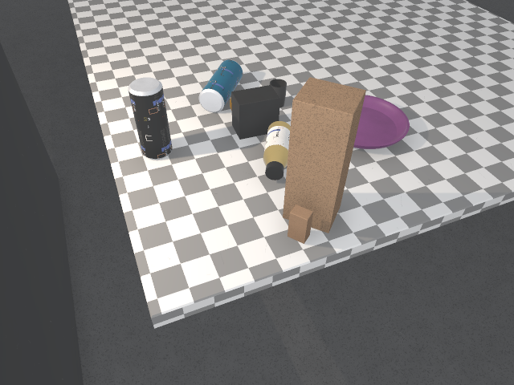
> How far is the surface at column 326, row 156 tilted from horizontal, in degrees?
90°
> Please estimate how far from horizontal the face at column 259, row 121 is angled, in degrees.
90°
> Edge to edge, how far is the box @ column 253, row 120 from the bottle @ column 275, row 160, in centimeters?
1.7 cm
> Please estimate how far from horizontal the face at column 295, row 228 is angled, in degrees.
90°
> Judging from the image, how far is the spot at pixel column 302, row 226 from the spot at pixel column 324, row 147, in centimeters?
12.2 cm
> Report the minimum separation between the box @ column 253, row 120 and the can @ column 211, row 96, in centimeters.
4.1 cm
